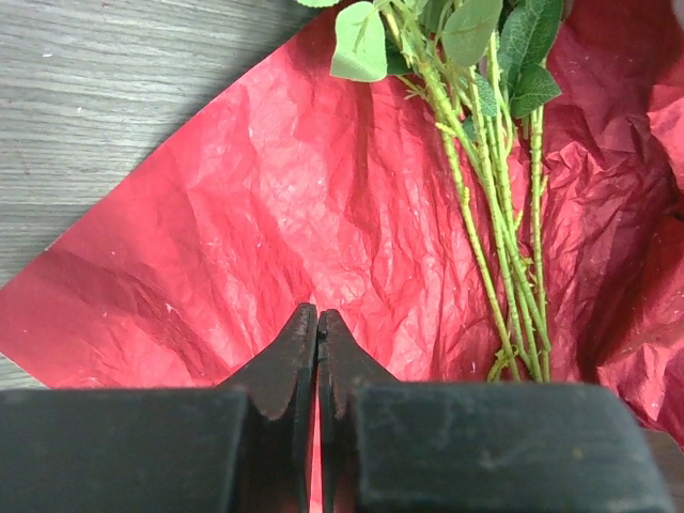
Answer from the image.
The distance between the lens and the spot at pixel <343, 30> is 193 millimeters.
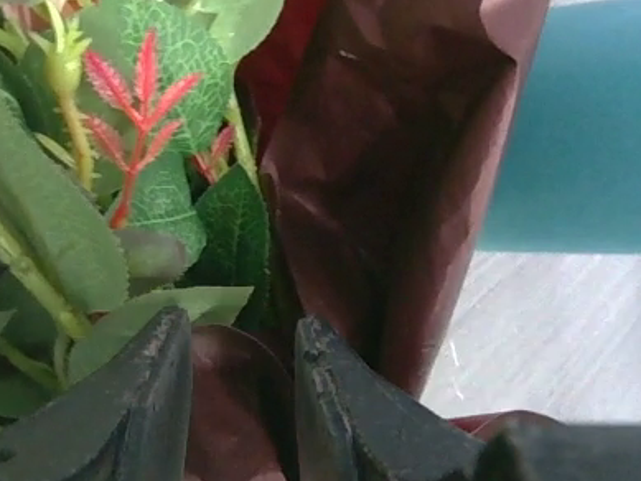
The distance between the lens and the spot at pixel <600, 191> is 236 millimeters.
